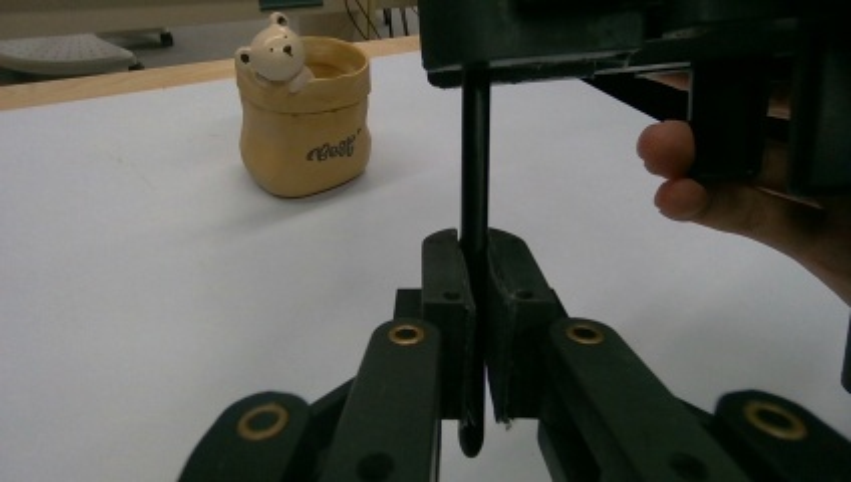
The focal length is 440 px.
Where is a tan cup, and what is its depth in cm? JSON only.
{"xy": [306, 141], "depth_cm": 25.3}
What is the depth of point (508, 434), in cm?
18.4
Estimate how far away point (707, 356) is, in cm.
22.6
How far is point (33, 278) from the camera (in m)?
0.213
